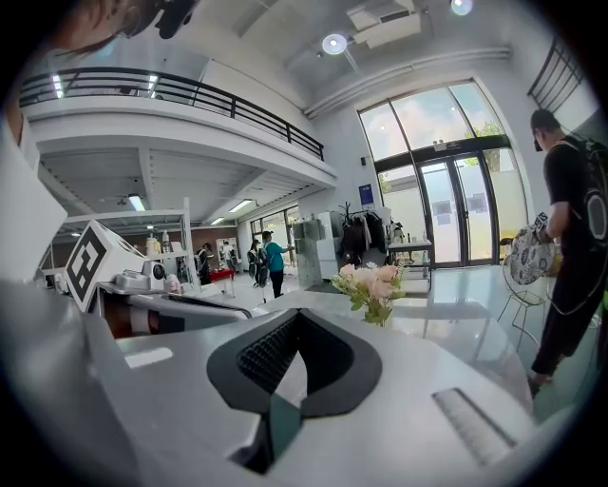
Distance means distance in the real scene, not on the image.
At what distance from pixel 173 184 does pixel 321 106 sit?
13.812ft

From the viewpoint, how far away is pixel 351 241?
8.997ft

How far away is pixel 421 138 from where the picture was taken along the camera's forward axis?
2281 mm

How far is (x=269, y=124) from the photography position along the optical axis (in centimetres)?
249.1

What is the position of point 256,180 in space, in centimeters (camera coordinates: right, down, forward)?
(-91.6, -116.6, 268.9)

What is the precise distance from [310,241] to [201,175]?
9.350 ft

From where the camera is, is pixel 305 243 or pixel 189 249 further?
pixel 305 243

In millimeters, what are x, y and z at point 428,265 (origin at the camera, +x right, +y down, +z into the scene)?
(2111, 454, 1910)

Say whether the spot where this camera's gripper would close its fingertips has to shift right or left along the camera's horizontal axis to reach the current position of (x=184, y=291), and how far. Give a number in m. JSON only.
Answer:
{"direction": "left", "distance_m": 1.162}

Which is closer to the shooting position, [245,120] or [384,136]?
[245,120]

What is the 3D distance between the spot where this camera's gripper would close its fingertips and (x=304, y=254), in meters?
3.714

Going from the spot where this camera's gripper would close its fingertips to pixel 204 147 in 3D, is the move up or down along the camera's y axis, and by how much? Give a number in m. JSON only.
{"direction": "up", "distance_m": 1.169}

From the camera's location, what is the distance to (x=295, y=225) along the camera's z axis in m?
3.841

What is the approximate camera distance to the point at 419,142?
2.329 meters

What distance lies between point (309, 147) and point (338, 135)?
955 mm

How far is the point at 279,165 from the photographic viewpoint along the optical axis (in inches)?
87.21

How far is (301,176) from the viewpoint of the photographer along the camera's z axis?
9.011 ft

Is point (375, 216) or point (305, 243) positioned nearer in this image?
point (375, 216)

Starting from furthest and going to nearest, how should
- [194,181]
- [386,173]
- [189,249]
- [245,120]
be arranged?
[386,173] > [194,181] > [245,120] > [189,249]

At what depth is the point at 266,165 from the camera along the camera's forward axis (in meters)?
2.166

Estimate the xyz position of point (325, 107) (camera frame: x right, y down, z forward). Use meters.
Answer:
(0.656, -3.639, 3.165)

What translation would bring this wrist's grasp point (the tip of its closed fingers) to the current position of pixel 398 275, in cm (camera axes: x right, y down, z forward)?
(24.7, 3.8, 20.6)

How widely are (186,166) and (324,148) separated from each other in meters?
3.439

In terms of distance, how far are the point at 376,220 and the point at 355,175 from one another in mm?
1265

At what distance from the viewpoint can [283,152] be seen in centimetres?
228.6

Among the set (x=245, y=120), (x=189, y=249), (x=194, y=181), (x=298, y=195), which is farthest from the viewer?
(x=298, y=195)

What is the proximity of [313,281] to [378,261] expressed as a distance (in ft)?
5.652
